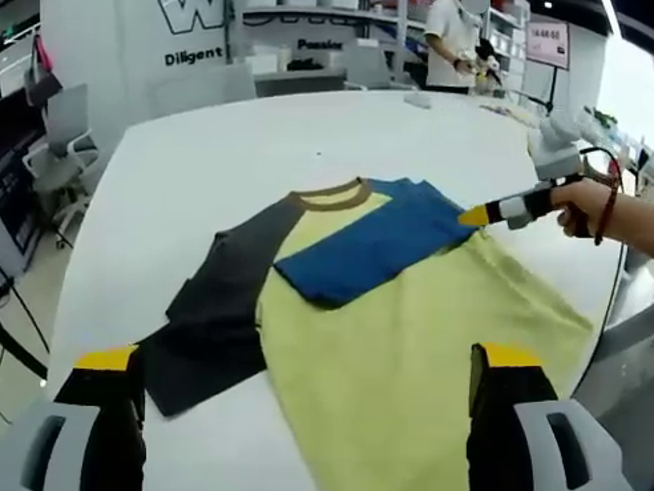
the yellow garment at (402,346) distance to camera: 24.8 centimeters
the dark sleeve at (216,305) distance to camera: 26.5 centimeters
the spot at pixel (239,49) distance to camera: 162.2 centimeters
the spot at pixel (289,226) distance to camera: 36.9 centimeters
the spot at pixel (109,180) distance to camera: 46.7 centimeters
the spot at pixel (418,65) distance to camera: 245.7 centimeters
